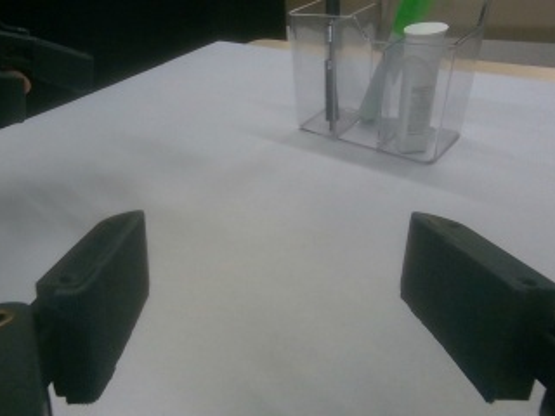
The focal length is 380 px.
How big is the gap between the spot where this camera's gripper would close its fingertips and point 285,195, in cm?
16.9

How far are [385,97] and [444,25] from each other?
57mm

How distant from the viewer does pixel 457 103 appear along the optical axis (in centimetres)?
28.4

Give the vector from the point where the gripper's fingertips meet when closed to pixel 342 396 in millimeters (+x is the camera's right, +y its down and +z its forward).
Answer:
(30, 74, 52)

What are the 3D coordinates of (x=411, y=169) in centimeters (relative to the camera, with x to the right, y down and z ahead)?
(9.9, -2.9, 29.3)

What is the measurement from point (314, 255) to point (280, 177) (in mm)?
89

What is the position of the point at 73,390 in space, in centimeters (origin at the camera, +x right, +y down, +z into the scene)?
(-3.9, 3.5, 6.9)

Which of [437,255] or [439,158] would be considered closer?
[437,255]

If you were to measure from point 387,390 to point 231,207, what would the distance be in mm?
157

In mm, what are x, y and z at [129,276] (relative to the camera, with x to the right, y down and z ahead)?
(-35, 16, 85)

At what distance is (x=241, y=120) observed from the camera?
0.388m

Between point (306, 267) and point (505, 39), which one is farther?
point (505, 39)

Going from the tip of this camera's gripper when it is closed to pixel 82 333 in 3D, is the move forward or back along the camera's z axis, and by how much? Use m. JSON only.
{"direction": "back", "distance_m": 0.047}

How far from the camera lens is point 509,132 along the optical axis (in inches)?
12.60

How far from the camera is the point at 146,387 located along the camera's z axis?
172 millimetres

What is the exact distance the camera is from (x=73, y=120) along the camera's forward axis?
0.433m

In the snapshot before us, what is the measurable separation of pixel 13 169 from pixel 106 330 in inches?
14.48

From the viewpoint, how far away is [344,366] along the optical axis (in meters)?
0.175

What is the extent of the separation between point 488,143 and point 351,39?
0.448 ft

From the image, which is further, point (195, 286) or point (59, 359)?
point (195, 286)

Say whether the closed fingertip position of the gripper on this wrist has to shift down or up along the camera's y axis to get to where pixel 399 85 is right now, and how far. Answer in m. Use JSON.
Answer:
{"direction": "up", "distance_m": 0.092}

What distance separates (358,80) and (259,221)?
5.18 inches

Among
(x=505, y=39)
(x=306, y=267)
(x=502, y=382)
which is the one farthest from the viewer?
(x=505, y=39)

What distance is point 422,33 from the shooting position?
254mm

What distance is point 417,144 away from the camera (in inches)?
11.47

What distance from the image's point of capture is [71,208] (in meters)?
0.291

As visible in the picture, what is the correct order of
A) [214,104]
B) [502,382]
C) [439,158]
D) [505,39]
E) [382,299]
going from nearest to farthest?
1. [502,382]
2. [382,299]
3. [439,158]
4. [214,104]
5. [505,39]
